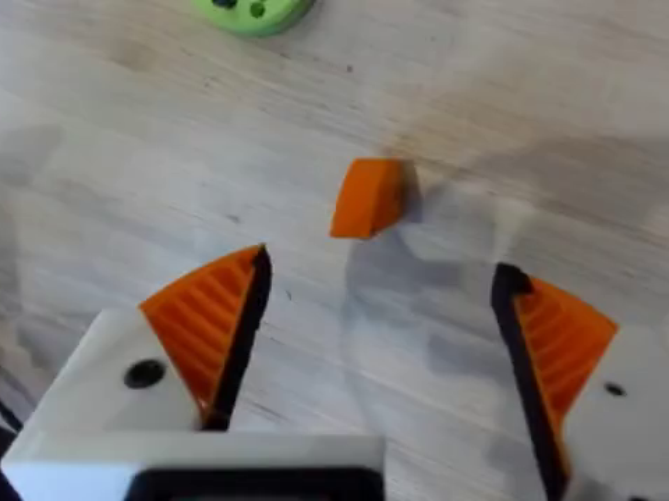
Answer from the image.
Of the spot at pixel x=114, y=305 and the spot at pixel x=477, y=93, the camera is farther from the spot at pixel x=114, y=305.
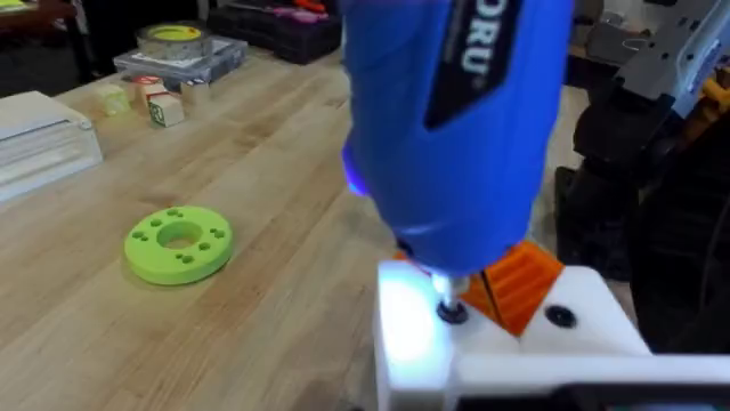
Of the spot at pixel x=37, y=378 and the spot at pixel x=185, y=200, the camera is farther from the spot at pixel x=185, y=200.
